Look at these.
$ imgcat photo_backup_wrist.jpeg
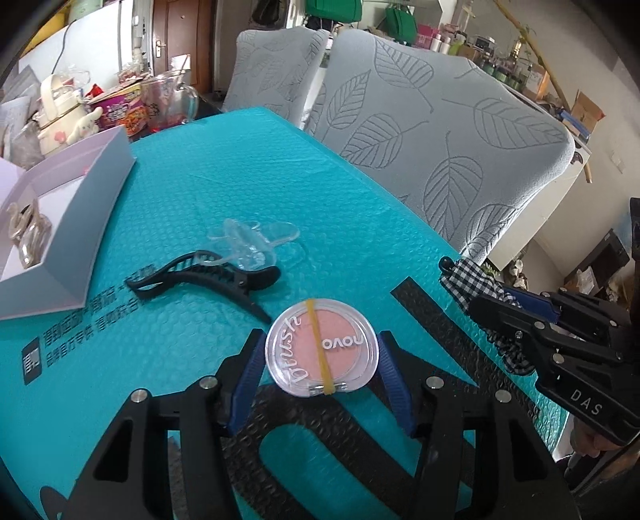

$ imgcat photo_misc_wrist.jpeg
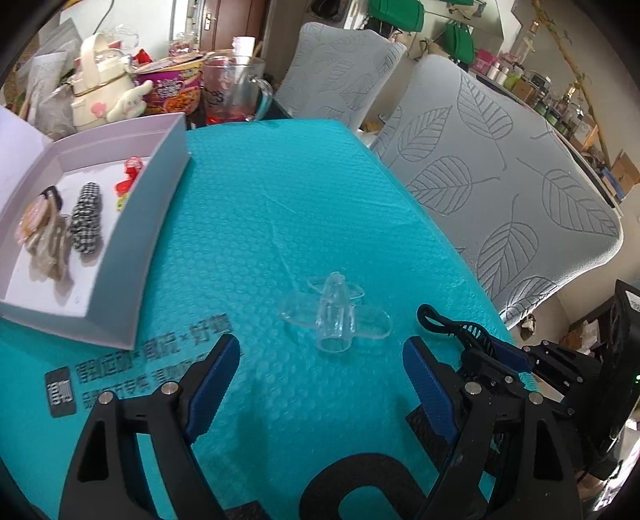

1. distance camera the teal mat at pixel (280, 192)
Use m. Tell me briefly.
I'd estimate 0.227 metres.
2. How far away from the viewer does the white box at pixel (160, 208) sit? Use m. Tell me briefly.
Close to 0.175 metres.
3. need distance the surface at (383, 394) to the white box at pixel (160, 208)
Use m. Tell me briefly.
Best guess: 0.229 metres.
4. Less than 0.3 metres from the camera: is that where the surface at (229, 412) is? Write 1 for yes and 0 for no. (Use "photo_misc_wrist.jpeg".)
1
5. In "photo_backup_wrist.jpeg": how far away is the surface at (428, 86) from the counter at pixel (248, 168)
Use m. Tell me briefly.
Just about 0.315 metres.
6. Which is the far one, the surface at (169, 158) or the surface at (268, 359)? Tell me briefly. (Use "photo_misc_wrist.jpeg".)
The more distant is the surface at (169, 158).
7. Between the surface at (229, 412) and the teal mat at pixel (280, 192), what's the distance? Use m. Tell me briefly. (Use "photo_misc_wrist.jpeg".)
About 0.192 metres, straight-line.
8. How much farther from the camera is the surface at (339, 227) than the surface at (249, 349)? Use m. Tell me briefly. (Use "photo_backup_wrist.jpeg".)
The gap is 0.106 metres.
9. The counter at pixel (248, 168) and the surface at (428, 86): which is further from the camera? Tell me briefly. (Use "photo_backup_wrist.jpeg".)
That's the surface at (428, 86).
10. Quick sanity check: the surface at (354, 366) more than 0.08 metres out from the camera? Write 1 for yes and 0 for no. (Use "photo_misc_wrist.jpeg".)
1
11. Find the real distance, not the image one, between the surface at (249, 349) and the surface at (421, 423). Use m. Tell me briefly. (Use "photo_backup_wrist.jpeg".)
They're about 0.074 metres apart.
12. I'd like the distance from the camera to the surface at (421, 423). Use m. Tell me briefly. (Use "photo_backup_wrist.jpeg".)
0.061 metres or so.
